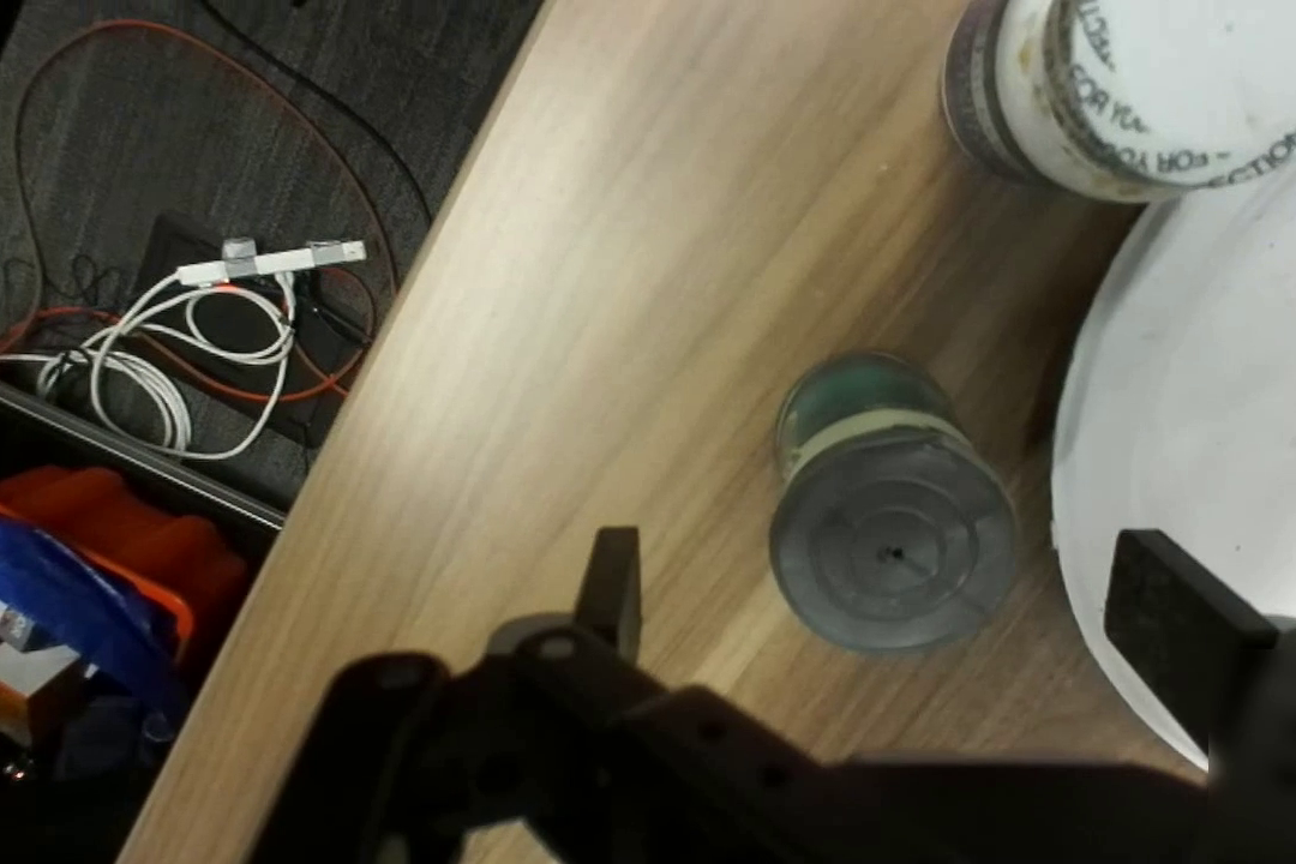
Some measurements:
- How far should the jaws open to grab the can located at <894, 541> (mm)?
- Approximately 41 millimetres.
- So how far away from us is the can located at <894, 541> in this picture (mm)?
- Approximately 159 millimetres.
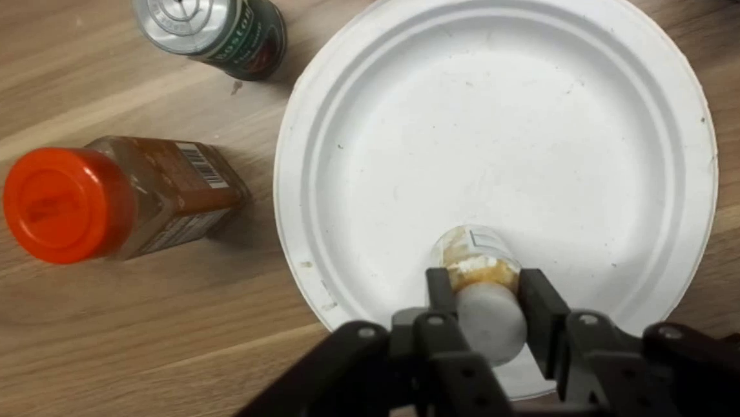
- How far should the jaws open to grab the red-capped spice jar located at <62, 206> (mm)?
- Approximately 51 millimetres.
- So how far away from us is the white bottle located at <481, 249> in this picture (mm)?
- Approximately 184 millimetres.
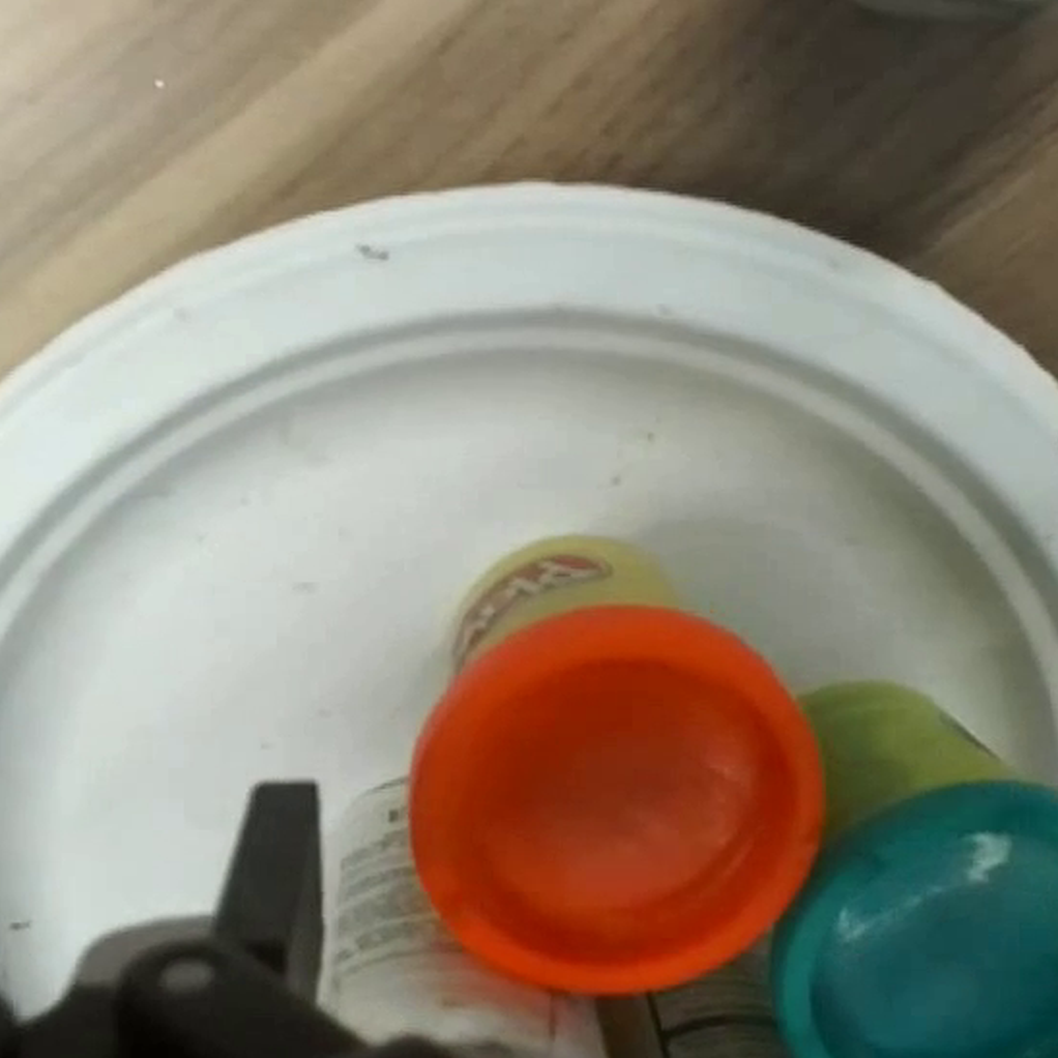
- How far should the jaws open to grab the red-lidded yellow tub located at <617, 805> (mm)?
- Approximately 50 millimetres.
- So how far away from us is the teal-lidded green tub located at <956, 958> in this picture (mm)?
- Approximately 182 millimetres.
